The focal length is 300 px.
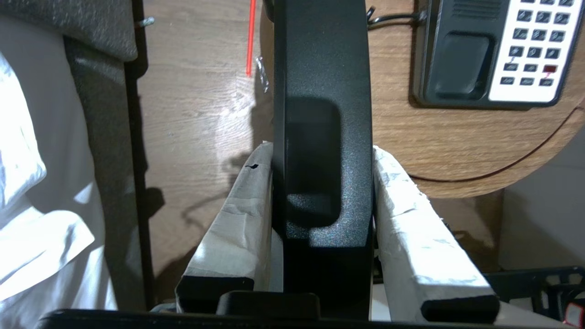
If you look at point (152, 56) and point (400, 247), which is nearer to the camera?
point (400, 247)

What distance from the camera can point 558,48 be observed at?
0.896ft

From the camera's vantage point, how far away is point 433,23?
0.26 m

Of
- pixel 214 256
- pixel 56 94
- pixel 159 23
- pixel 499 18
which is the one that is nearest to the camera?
pixel 214 256

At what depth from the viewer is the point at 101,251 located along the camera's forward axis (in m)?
0.51

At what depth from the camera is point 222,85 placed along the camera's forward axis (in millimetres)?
849

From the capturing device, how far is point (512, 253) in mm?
984

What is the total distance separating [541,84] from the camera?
0.28 metres

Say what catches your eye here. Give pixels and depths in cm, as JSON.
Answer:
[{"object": "handset", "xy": [321, 119], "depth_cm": 9.6}]

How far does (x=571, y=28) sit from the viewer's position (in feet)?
0.88

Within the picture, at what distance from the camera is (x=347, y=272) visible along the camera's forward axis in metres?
0.09

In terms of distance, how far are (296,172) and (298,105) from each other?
2.2cm

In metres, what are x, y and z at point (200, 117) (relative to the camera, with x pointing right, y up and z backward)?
(-0.262, 0.149, -0.844)

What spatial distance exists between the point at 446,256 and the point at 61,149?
1.716ft

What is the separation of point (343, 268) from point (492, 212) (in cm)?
118.1

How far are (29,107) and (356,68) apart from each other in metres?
0.45

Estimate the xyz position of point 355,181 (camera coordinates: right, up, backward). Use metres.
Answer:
(0.020, -0.004, -0.094)

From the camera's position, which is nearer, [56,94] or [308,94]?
[308,94]
